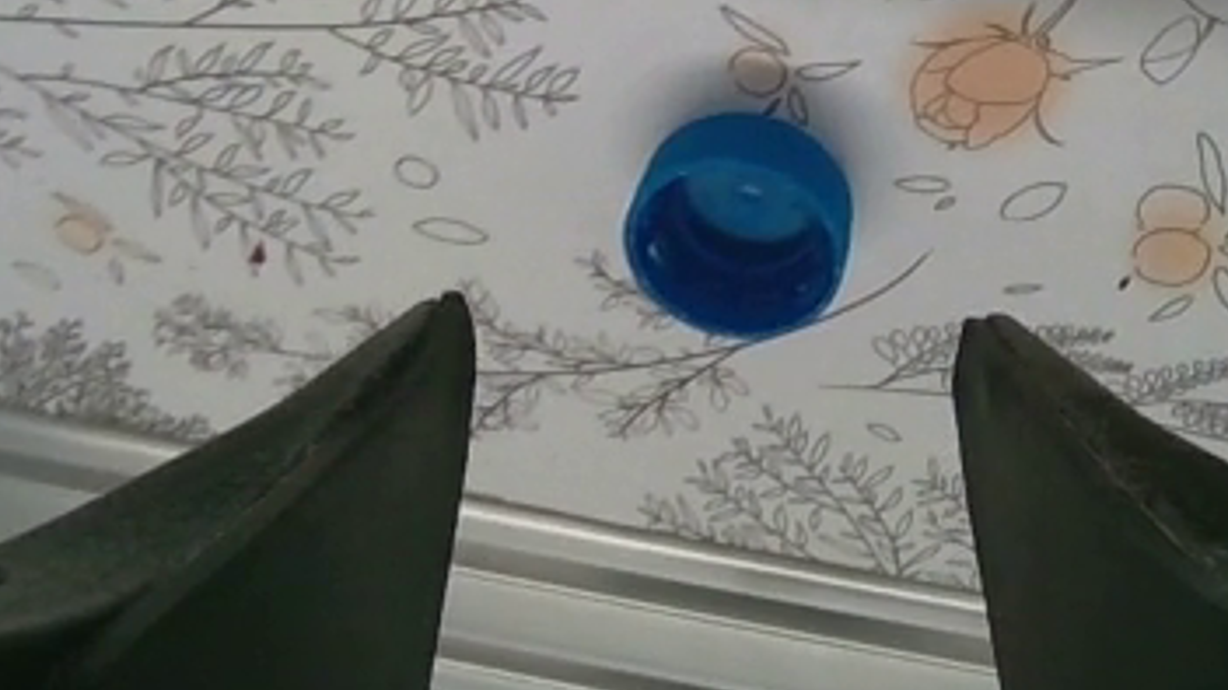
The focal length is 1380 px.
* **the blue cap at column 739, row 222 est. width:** 1.2 inches
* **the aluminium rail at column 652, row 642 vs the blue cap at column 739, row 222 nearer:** The blue cap
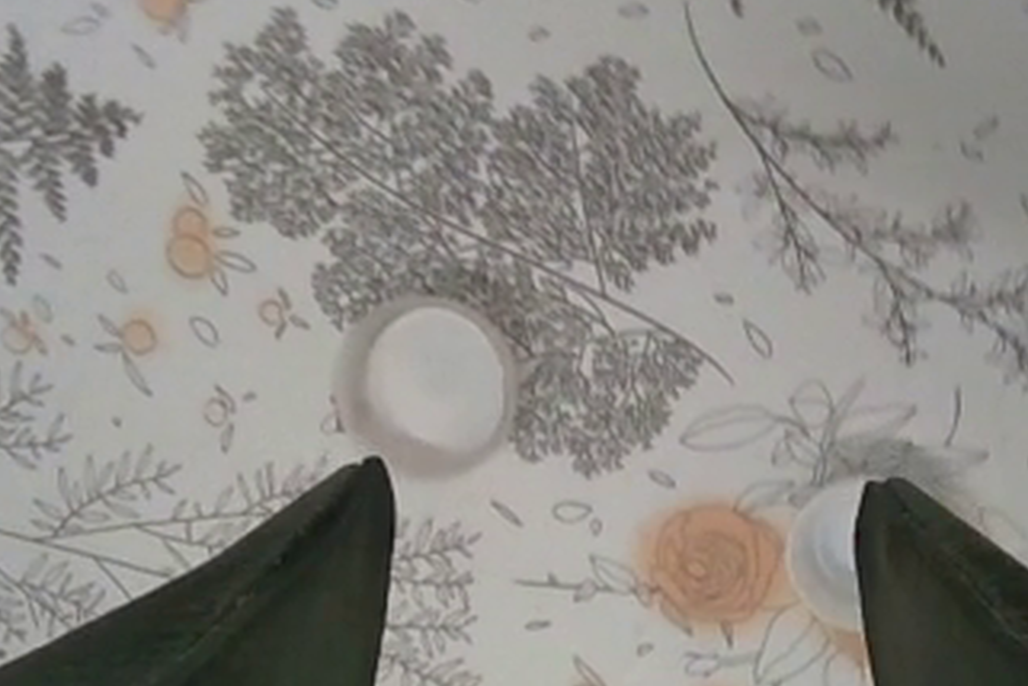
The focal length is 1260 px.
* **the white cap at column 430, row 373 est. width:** 1.7 inches
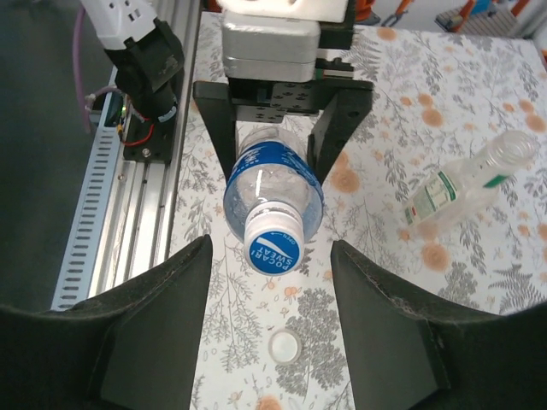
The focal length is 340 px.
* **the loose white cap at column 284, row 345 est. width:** 1.6 inches
